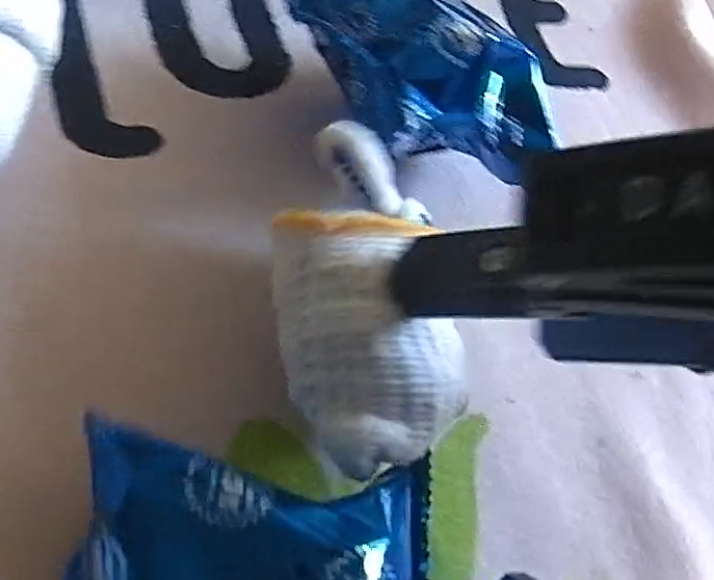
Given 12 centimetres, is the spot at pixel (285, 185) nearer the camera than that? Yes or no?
no
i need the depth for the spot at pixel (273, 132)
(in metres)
0.251 metres
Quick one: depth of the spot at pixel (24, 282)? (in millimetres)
200 millimetres
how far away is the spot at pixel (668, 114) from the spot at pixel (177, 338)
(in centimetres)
25.0 centimetres
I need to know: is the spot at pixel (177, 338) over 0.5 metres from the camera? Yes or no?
no
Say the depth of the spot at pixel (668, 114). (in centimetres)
33.2 centimetres
